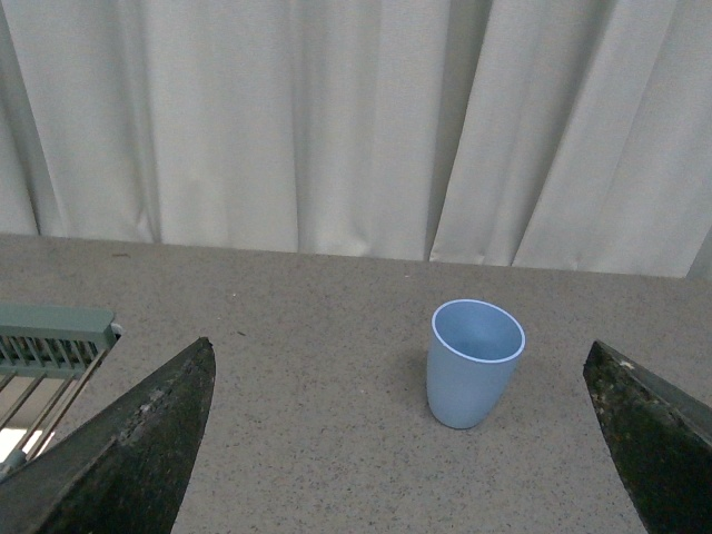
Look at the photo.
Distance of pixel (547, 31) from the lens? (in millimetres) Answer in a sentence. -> Pixel (547, 31) appears at a camera distance of 504 mm.
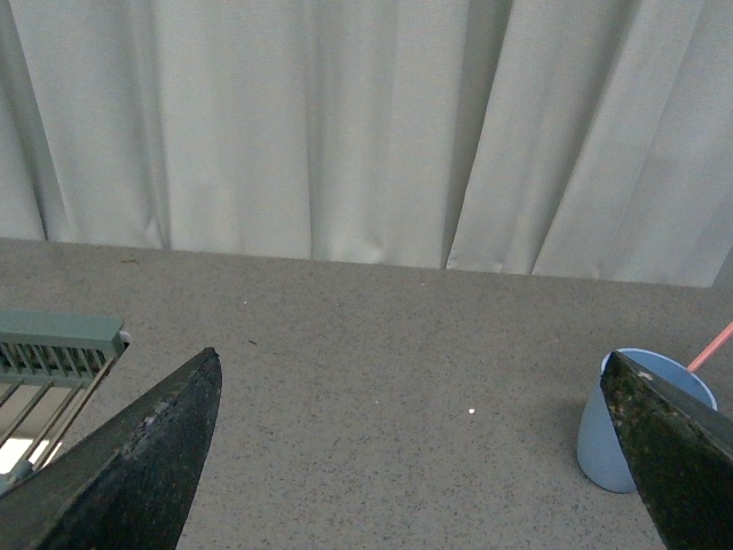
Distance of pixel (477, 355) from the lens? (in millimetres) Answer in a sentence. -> Pixel (477, 355) appears at a camera distance of 517 mm.
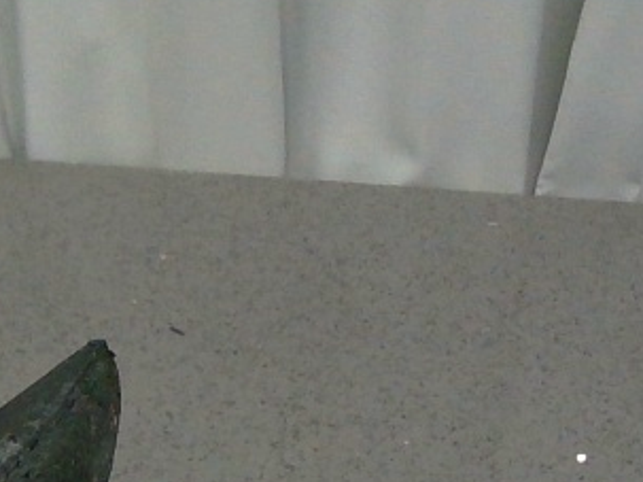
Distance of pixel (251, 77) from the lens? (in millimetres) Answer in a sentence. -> Pixel (251, 77) appears at a camera distance of 628 mm.
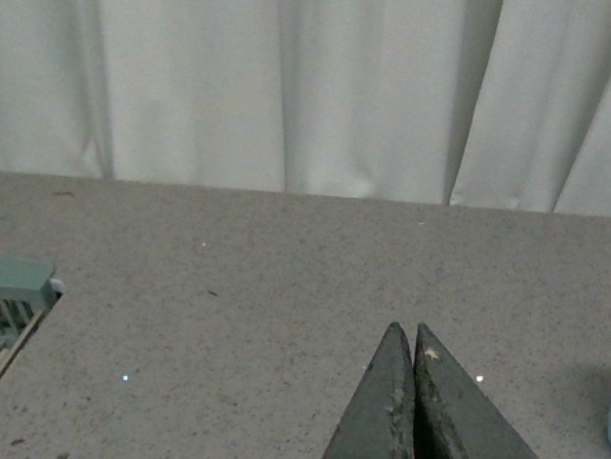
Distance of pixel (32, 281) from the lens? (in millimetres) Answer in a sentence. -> Pixel (32, 281) appears at a camera distance of 504 mm.
